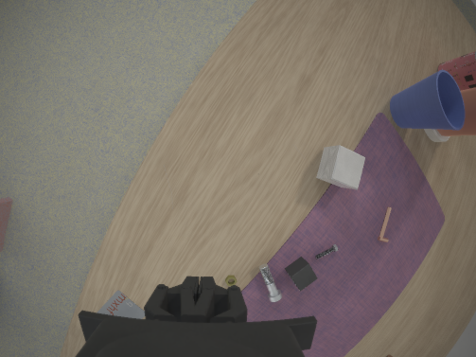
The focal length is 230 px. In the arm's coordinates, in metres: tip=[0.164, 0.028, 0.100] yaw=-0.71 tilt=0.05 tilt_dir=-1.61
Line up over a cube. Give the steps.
Cube: at (301, 273)
Where the gripper would land: (202, 239)
Offset right in the picture ≈ 0.120 m
Offset up in the picture ≈ -0.037 m
Picture right, in the arm's axes = (cos(yaw), sin(yaw)) = (cos(-0.71), sin(-0.71)) = (0.758, -0.652)
Picture up, in the arm's axes = (-sin(yaw), cos(yaw)) = (0.652, 0.758)
Move = offset right * picture right + offset up * picture up = 0.120 * (0.758, -0.652) + (-0.037) * (0.652, 0.758) = (0.067, -0.106) m
Target = tip + move = (0.164, 0.028) + (0.067, -0.106) = (0.231, -0.078) m
Distance to move = sqrt(0.067^2 + (-0.106)^2) = 0.125 m
Lined up before moving (within 0.02 m)? 0.125 >= 0.02, so no
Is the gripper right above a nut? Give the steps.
Nut: at (231, 277)
Where the gripper would land: (202, 239)
Offset right in the picture ≈ 0.036 m
Offset up in the picture ≈ -0.050 m
Picture right, in the arm's axes = (cos(yaw), sin(yaw)) = (cos(-0.71), sin(-0.71)) = (0.758, -0.652)
Picture up, in the arm's axes = (-sin(yaw), cos(yaw)) = (0.652, 0.758)
Move = offset right * picture right + offset up * picture up = 0.036 * (0.758, -0.652) + (-0.050) * (0.652, 0.758) = (-0.005, -0.061) m
Target = tip + move = (0.164, 0.028) + (-0.005, -0.061) = (0.159, -0.033) m
Distance to move = sqrt((-0.005)^2 + (-0.061)^2) = 0.061 m
Lined up (within 0.02 m)? 0.061 >= 0.02, so no
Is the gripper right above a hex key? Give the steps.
Hex key: at (383, 227)
Where the gripper would land: (202, 239)
Offset right in the picture ≈ 0.267 m
Offset up in the picture ≈ 0.009 m
Picture right, in the arm's axes = (cos(yaw), sin(yaw)) = (cos(-0.71), sin(-0.71)) = (0.758, -0.652)
Picture up, in the arm's axes = (-sin(yaw), cos(yaw)) = (0.652, 0.758)
Move = offset right * picture right + offset up * picture up = 0.267 * (0.758, -0.652) + 0.009 * (0.652, 0.758) = (0.208, -0.167) m
Target = tip + move = (0.164, 0.028) + (0.208, -0.167) = (0.372, -0.139) m
Distance to move = sqrt(0.208^2 + (-0.167)^2) = 0.267 m
Lined up (within 0.02 m)? 0.267 >= 0.02, so no
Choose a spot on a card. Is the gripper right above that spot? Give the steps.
Card: at (121, 307)
Where the gripper would land: (202, 239)
Offset right in the picture ≈ -0.118 m
Offset up in the picture ≈ -0.105 m
Picture right, in the arm's axes = (cos(yaw), sin(yaw)) = (cos(-0.71), sin(-0.71)) = (0.758, -0.652)
Picture up, in the arm's axes = (-sin(yaw), cos(yaw)) = (0.652, 0.758)
Move = offset right * picture right + offset up * picture up = -0.118 * (0.758, -0.652) + (-0.105) * (0.652, 0.758) = (-0.158, -0.003) m
Target = tip + move = (0.164, 0.028) + (-0.158, -0.003) = (0.006, 0.025) m
Distance to move = sqrt((-0.158)^2 + (-0.003)^2) = 0.158 m
Lined up (within 0.02 m)? 0.158 >= 0.02, so no
